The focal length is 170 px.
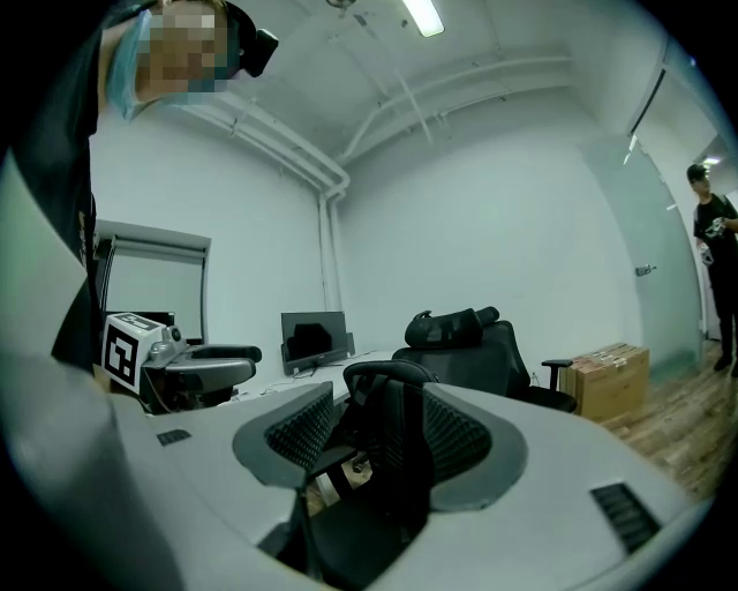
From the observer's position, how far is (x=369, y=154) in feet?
7.762

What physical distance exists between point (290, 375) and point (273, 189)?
1.863 metres

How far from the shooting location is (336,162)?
1956 millimetres

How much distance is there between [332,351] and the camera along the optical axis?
1.521m

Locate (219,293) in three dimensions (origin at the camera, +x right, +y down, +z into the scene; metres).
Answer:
(-1.093, -0.016, 1.034)

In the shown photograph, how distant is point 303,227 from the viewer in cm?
188.0

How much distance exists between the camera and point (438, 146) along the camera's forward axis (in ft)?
5.868

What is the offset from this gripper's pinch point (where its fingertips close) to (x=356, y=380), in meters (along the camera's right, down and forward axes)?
(-0.031, 0.176, 0.341)

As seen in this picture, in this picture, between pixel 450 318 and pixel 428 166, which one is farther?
pixel 428 166

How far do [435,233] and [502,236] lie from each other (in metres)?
0.683

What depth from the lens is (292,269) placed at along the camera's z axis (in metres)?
1.649

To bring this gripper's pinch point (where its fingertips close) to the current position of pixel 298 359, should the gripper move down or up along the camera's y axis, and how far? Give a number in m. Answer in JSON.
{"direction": "down", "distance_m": 0.434}

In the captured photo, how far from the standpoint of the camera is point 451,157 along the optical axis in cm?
169.8

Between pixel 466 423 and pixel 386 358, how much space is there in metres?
1.572

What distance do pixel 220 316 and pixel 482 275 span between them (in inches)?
87.15

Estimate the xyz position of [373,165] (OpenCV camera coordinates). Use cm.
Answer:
(3.3, -197.6, 229.4)

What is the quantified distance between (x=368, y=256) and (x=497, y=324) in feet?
5.270

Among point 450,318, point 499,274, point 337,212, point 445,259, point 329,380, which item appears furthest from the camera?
point 337,212

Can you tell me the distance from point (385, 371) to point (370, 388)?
0.198ft

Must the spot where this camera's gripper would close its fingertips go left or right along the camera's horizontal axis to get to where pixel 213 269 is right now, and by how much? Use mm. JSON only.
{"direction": "left", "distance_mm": 1141}

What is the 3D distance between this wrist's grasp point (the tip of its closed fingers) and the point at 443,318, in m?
0.780

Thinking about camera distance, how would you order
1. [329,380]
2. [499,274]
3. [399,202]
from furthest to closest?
[399,202], [499,274], [329,380]

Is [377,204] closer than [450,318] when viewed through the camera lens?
No

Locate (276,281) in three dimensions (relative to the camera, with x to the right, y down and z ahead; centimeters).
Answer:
(-85.8, -13.5, 147.0)

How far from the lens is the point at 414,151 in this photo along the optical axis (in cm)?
196.5

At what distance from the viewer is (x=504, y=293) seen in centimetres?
138.3
